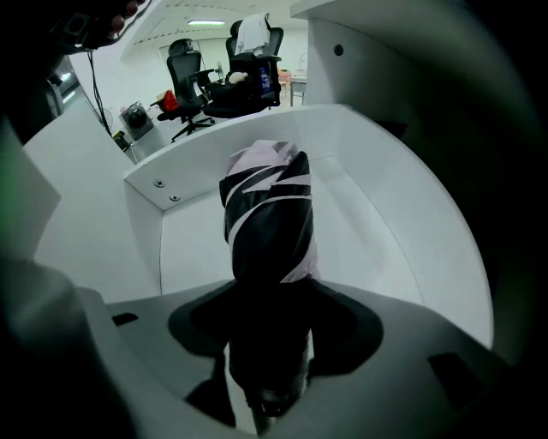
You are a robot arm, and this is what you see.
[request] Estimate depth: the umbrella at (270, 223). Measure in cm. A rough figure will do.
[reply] 8
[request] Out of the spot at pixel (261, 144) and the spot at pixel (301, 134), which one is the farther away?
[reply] spot at pixel (301, 134)
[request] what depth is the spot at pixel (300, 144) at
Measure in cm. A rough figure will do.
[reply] 16
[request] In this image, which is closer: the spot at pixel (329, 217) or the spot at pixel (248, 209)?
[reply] spot at pixel (248, 209)
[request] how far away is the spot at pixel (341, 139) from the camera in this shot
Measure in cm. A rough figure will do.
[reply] 15
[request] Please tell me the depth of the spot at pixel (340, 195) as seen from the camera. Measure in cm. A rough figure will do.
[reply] 15
